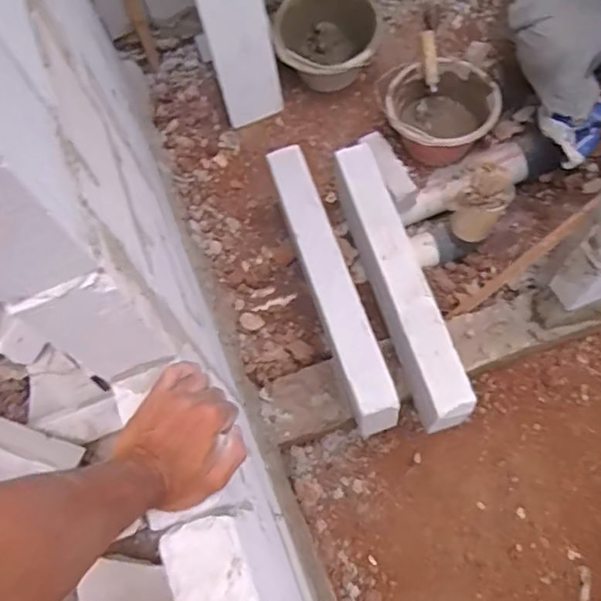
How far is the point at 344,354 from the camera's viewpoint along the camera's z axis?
1041 mm

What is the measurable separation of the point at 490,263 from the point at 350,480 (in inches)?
23.33

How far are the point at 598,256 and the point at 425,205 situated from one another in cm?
45.4

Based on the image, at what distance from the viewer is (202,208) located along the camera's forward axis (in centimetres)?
137.5

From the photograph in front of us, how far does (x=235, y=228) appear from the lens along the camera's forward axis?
53.85 inches

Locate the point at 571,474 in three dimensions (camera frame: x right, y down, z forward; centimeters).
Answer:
(58.5, 37.6, 126.8)

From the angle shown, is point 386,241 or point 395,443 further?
point 395,443

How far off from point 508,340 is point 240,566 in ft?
2.821

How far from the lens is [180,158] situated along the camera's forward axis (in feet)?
4.575

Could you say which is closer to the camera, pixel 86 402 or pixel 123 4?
pixel 86 402

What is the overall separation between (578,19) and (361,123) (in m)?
0.521

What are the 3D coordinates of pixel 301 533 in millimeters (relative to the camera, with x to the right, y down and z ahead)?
(2, 436, 1098)

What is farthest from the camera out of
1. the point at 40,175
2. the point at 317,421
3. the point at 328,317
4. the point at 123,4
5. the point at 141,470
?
the point at 123,4

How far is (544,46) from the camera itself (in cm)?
109.1

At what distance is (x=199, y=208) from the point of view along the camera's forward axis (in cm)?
137.2

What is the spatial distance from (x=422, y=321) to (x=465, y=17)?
0.881 meters

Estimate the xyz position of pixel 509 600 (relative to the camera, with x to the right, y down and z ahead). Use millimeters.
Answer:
(424, 610, 1192)

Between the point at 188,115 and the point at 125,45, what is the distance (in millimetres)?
243

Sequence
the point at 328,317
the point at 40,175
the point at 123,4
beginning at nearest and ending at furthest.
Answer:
the point at 40,175, the point at 328,317, the point at 123,4

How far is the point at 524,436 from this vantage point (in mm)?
1299

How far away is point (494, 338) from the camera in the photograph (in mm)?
1224

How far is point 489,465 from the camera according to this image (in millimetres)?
1291

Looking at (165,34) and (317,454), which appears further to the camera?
(165,34)
